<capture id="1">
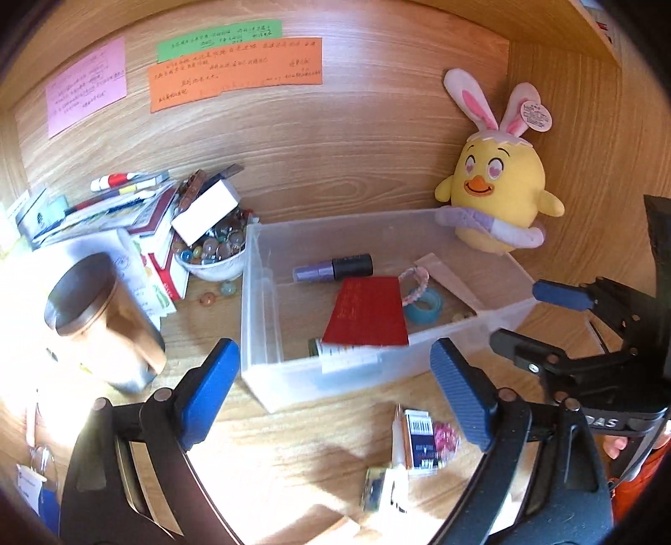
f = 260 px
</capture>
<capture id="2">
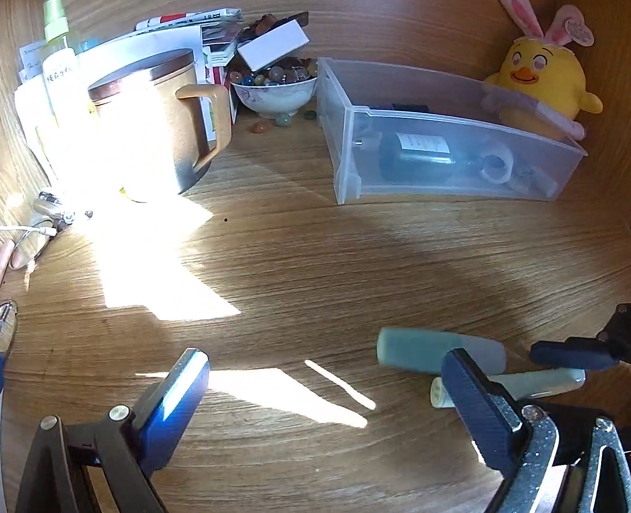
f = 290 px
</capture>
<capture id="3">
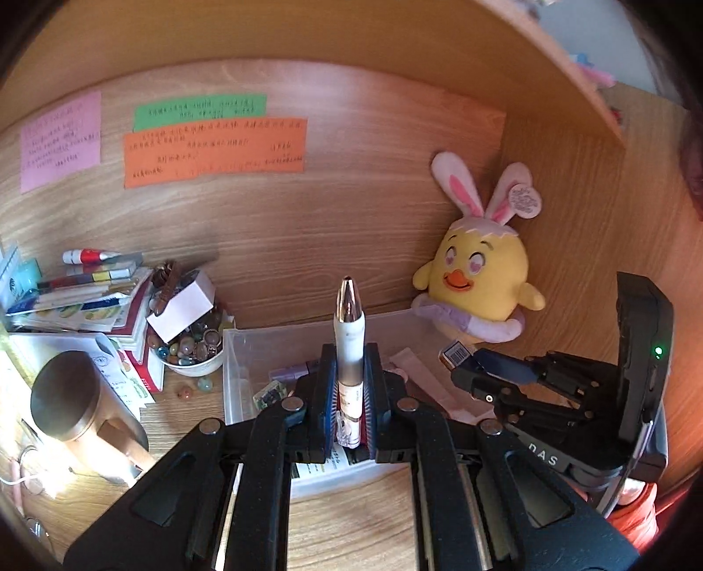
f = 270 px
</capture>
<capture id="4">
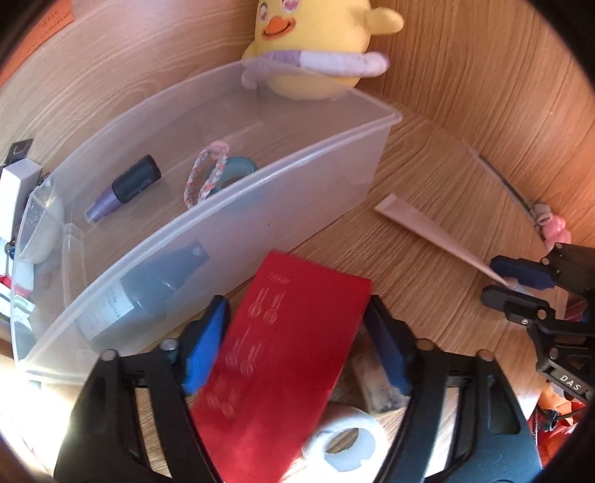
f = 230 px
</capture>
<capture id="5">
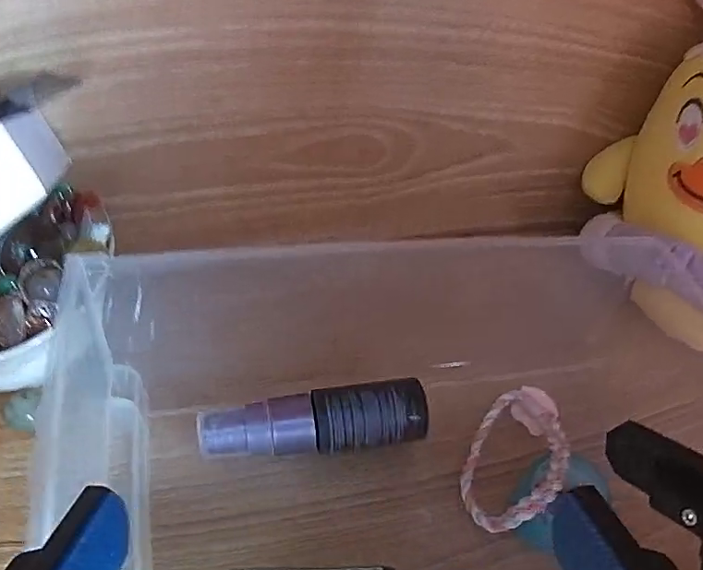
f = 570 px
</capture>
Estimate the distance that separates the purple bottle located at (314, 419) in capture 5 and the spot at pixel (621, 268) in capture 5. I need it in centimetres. Somewhere around 16.1 cm.
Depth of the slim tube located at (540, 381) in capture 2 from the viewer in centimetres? Somewhere near 11.2 cm.
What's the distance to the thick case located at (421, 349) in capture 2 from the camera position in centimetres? Somewhere near 12.7 cm.
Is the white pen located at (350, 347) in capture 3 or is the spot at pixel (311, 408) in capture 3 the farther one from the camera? The farther one is the white pen located at (350, 347) in capture 3.
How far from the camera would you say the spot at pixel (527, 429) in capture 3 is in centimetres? The camera is 10.4 cm from the spot at pixel (527, 429) in capture 3.
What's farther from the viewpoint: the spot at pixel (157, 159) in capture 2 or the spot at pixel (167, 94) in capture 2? I think the spot at pixel (157, 159) in capture 2.
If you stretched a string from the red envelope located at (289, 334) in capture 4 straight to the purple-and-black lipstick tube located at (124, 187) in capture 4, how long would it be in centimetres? Just about 17.8 cm.
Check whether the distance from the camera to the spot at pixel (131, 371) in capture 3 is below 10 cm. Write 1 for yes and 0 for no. 0
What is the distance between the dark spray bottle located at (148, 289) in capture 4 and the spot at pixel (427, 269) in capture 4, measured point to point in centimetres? Around 15.7 cm, point to point.
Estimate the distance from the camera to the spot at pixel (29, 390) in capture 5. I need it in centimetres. I'd estimate 21.6 cm.
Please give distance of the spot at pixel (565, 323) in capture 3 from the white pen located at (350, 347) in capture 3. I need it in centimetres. roughly 37.0 cm
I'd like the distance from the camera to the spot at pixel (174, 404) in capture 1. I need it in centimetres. The camera is 6.5 cm from the spot at pixel (174, 404) in capture 1.
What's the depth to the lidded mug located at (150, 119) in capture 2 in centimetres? I'd estimate 16.5 cm.
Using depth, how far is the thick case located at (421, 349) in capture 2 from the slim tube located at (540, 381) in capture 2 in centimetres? Straight line: 7.5 cm.
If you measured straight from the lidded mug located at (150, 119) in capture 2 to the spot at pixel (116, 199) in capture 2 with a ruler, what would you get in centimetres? ~10.8 cm
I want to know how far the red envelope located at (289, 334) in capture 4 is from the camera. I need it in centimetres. Approximately 9.1 cm.
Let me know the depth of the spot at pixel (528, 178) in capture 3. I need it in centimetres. That's 31.6 cm.
